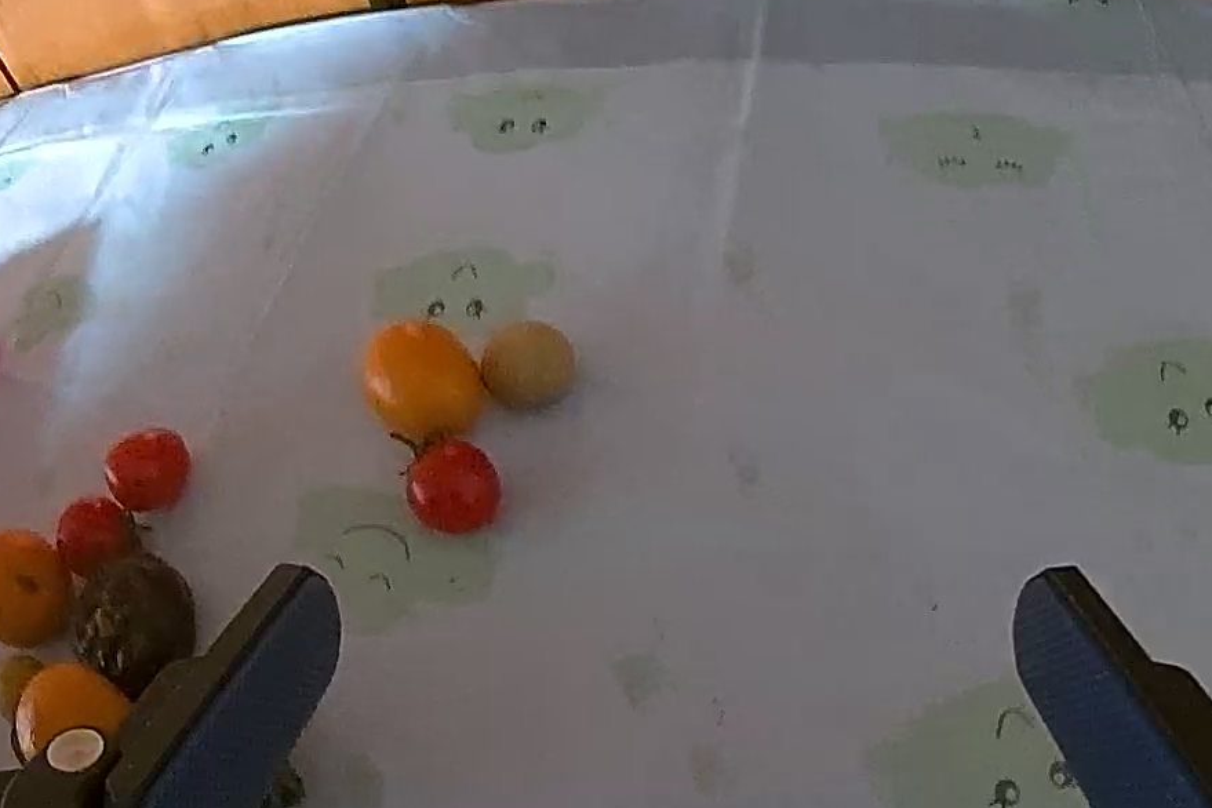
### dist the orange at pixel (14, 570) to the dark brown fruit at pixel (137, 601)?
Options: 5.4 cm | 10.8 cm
5.4 cm

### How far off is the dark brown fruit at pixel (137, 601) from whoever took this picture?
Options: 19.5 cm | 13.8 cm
19.5 cm

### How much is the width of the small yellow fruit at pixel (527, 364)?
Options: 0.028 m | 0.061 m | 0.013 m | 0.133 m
0.028 m

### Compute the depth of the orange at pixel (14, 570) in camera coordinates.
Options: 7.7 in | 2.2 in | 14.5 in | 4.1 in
7.7 in

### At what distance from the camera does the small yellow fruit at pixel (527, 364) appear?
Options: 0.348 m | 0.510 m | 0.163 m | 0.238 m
0.238 m

